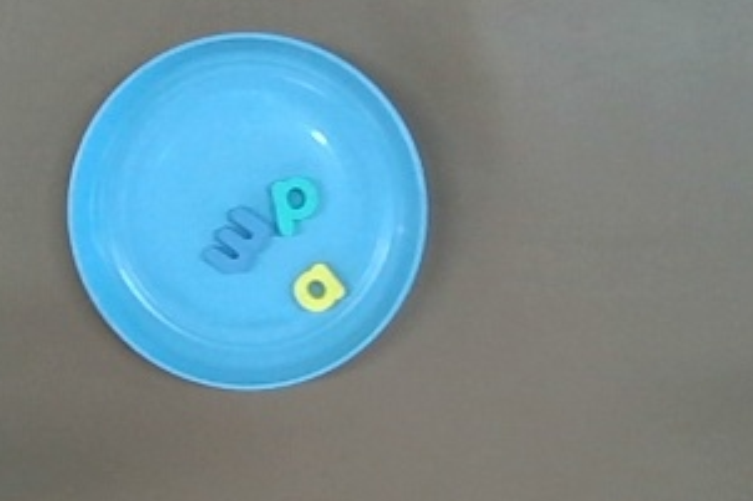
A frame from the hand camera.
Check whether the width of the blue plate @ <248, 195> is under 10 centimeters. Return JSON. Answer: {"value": false}
